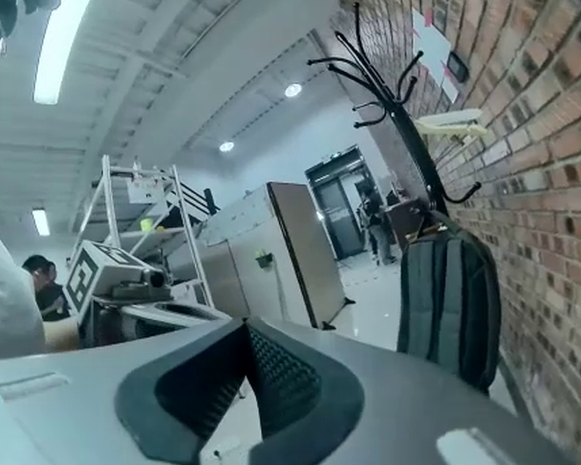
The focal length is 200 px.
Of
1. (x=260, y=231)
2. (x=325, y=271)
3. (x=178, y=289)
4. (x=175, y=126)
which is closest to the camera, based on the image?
(x=178, y=289)

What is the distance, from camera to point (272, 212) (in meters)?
2.259

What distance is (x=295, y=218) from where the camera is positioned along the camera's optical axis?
248.3 cm

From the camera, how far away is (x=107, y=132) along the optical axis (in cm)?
140.1

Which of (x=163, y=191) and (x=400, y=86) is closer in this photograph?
(x=400, y=86)

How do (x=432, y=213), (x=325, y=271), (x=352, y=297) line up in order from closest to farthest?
(x=432, y=213) < (x=325, y=271) < (x=352, y=297)

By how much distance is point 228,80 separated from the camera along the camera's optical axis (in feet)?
4.525

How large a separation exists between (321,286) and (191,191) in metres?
4.277

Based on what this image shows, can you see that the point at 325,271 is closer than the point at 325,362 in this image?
No

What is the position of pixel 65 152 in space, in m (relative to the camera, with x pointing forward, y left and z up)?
(1.402, 2.576, 0.922)

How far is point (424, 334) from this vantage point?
1.630 feet

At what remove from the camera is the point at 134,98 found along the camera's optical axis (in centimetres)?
140.0

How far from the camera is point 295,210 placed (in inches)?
100.03

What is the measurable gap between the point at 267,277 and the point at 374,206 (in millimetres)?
3512

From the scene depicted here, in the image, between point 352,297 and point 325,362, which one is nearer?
point 325,362

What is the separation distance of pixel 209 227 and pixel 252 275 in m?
1.018

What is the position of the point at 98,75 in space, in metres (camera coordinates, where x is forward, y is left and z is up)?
(0.968, 1.569, 1.347)

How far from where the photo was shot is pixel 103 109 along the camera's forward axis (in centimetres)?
126.4

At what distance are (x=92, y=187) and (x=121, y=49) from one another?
48.57 inches

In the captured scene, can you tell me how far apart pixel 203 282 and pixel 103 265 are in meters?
1.374

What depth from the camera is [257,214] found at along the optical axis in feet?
7.764

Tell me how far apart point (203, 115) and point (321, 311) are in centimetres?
244.8

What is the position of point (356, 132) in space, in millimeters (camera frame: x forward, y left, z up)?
(5197, -1868, 2668)
